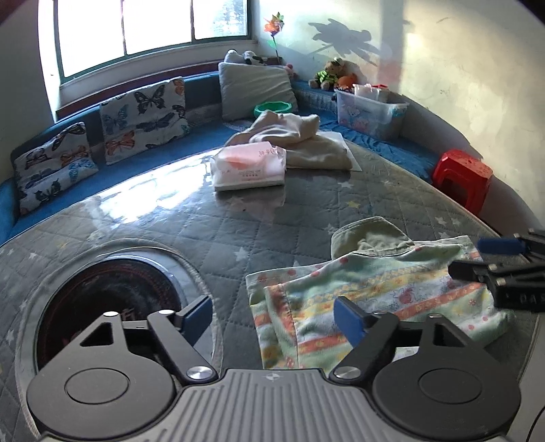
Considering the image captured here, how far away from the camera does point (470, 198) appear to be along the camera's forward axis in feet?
3.216

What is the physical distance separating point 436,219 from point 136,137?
1.646 meters

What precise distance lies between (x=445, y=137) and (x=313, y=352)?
159.0cm

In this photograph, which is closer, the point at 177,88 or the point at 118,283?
the point at 118,283

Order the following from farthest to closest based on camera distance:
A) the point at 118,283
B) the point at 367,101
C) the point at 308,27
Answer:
the point at 308,27
the point at 367,101
the point at 118,283

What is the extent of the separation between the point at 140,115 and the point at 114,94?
0.540 meters

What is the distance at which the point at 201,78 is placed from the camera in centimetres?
151.8

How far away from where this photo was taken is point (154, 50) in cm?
173.3

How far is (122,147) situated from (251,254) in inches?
59.47

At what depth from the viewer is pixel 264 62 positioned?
1.737m

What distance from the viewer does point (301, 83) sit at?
1833 millimetres

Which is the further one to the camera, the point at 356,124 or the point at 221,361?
the point at 356,124

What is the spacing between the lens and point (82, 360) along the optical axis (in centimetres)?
5.3

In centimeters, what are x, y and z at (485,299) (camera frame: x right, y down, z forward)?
(25.8, 7.3, 22.4)

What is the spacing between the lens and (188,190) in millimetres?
424

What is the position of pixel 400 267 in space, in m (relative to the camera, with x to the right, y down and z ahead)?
(0.142, 0.032, 0.261)

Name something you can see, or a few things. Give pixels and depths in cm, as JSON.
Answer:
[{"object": "grey pillow", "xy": [255, 88], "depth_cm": 163.7}, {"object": "crumpled cream cloth", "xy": [299, 139], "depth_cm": 49.4}]

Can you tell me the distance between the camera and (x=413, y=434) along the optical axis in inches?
1.36
